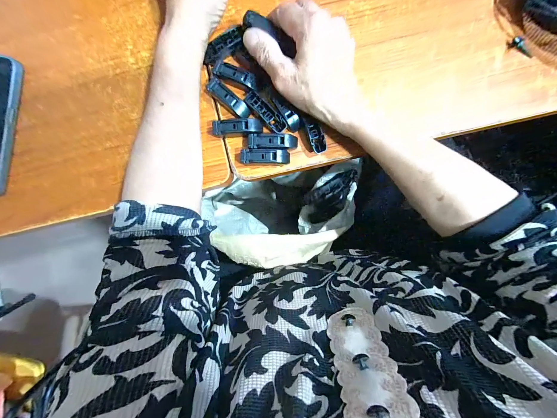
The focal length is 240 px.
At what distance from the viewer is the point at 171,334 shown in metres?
0.167

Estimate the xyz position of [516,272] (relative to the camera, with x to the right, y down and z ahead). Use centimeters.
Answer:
(19.6, 5.2, 19.6)

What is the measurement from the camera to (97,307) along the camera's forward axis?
0.559 feet

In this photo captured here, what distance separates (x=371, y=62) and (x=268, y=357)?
0.323m

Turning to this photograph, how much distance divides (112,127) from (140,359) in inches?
10.76

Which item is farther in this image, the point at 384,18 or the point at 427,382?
the point at 384,18

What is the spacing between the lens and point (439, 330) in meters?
0.171

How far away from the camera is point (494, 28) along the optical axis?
0.278 meters

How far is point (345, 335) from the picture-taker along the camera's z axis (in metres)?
0.190

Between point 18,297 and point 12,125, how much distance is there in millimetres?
1113

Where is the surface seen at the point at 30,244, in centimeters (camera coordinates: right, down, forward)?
(-102.4, 14.8, 98.2)

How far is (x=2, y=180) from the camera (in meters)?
0.287

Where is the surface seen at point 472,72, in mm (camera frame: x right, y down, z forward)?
(228, -160, 280)

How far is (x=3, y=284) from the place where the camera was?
0.922 meters

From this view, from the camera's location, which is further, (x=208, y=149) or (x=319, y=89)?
(x=208, y=149)

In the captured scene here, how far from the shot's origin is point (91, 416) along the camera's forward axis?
4.88 inches

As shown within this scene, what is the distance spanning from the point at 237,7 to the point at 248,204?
347 millimetres

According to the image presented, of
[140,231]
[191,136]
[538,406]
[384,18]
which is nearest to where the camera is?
[538,406]

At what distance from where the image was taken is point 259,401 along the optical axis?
0.155 metres

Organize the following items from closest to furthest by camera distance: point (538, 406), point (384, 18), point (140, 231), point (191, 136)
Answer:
point (538, 406) < point (140, 231) < point (191, 136) < point (384, 18)

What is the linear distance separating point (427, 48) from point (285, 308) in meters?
0.332

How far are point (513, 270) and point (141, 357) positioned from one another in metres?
0.290

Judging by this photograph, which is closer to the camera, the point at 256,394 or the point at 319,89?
the point at 256,394
